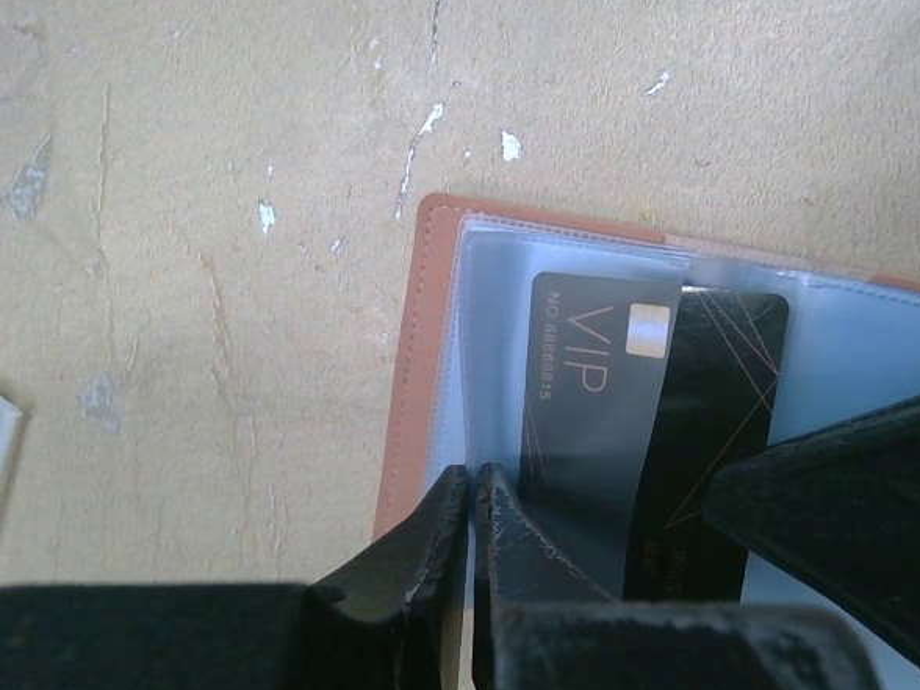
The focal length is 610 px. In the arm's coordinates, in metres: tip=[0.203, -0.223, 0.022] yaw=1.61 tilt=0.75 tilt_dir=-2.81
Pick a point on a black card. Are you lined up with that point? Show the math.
Black card: at (600, 330)
Going straight down, the gripper lands at: (488, 465)
Error right in the image ~ 0.029 m
Error up in the image ~ 0.036 m
Image right, in the arm's axes = (cos(yaw), sin(yaw)) = (cos(1.61), sin(1.61)) = (-0.039, 0.999)
Image up, in the arm's axes = (-sin(yaw), cos(yaw)) = (-0.999, -0.039)
Move = error right * image right + error up * image up = 0.029 * (-0.039, 0.999) + 0.036 * (-0.999, -0.039) = (-0.037, 0.028) m
Target = tip + move = (0.203, -0.223) + (-0.037, 0.028) = (0.166, -0.195) m
Length of the move = sqrt((-0.037)**2 + 0.028**2) = 0.046 m
Lined up (within 0.02 m)? 0.046 >= 0.02, so no
